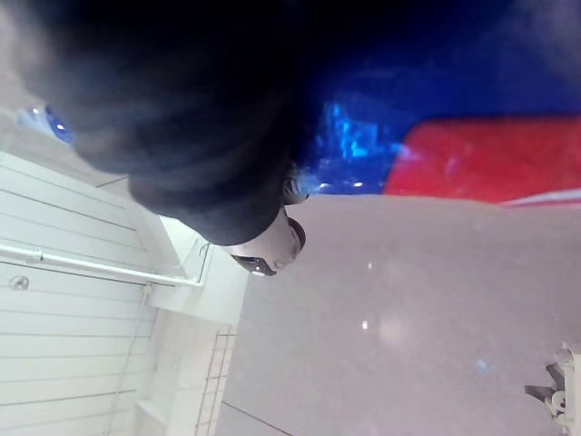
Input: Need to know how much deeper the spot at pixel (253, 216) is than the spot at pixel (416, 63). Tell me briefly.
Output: Close to 8.8 centimetres.
